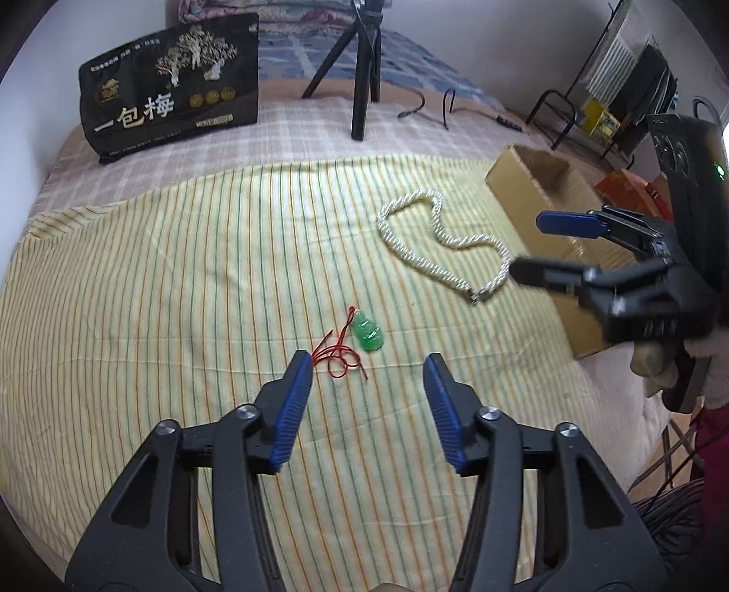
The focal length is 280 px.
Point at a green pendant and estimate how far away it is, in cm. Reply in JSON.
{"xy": [367, 335], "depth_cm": 19.2}
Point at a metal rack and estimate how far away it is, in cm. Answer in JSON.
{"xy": [557, 94], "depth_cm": 120.8}
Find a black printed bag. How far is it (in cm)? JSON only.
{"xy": [168, 86], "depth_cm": 19.7}
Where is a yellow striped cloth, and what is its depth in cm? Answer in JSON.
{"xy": [182, 282], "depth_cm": 17.8}
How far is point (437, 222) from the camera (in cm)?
25.7
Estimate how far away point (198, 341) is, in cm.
16.2
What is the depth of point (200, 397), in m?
0.146
